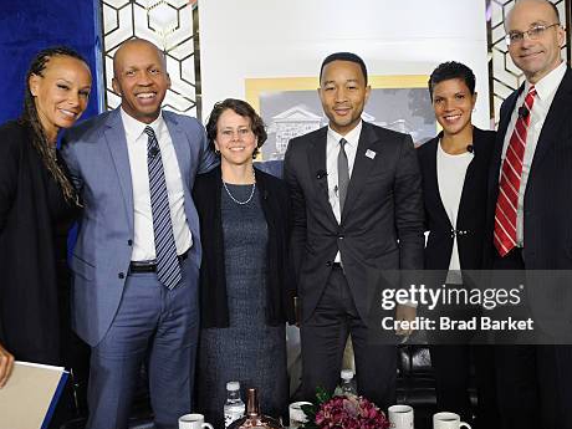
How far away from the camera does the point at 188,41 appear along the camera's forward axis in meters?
4.62

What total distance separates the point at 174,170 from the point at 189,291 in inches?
18.1

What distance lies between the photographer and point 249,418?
6.78 ft

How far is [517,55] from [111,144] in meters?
1.46

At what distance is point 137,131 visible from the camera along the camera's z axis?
2.65m

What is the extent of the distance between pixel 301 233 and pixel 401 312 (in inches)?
19.8

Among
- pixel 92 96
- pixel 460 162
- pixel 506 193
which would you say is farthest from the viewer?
pixel 92 96

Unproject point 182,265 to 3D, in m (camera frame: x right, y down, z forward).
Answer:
(-0.39, 0.19, 2.65)

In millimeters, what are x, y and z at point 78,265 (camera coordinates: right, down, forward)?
(-743, 183, 2562)

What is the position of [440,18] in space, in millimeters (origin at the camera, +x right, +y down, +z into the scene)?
(1004, -1274, 4603)

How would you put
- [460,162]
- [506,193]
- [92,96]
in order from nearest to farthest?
[506,193] → [460,162] → [92,96]

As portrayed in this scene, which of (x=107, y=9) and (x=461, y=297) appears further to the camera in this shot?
(x=107, y=9)

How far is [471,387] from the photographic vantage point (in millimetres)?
3492

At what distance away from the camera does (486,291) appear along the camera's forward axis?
269 cm

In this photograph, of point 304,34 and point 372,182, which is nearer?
point 372,182

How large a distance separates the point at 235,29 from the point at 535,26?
263 centimetres

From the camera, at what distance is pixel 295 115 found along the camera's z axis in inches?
183

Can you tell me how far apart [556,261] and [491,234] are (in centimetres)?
26

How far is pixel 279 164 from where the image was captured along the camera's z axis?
311 cm

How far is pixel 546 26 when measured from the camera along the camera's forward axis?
2.35 metres

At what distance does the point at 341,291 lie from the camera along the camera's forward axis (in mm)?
2701

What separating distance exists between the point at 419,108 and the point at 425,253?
198 centimetres

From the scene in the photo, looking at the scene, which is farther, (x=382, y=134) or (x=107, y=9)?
(x=107, y=9)
